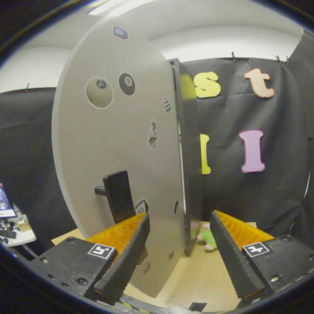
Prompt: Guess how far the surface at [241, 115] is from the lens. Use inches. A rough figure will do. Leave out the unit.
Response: 29

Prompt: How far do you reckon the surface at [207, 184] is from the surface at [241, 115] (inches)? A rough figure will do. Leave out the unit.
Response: 22

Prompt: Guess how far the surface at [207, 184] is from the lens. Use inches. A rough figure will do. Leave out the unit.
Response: 35

